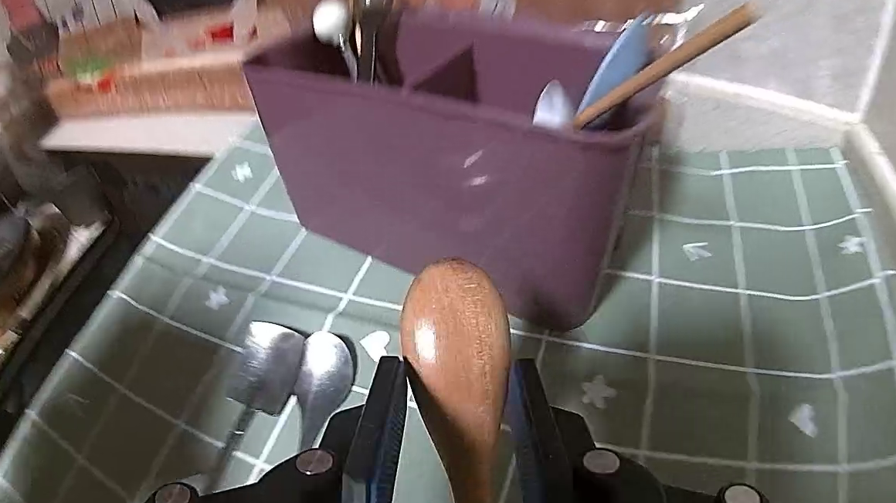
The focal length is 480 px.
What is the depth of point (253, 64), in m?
0.211
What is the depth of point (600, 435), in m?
0.173
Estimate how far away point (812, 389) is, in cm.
16.7
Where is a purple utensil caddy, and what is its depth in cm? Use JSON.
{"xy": [441, 166], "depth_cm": 17.7}
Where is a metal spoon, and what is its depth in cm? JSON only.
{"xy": [325, 378], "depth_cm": 19.8}
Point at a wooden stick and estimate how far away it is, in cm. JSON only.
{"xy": [732, 22], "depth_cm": 9.0}
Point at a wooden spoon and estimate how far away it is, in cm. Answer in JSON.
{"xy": [453, 319], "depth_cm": 12.5}
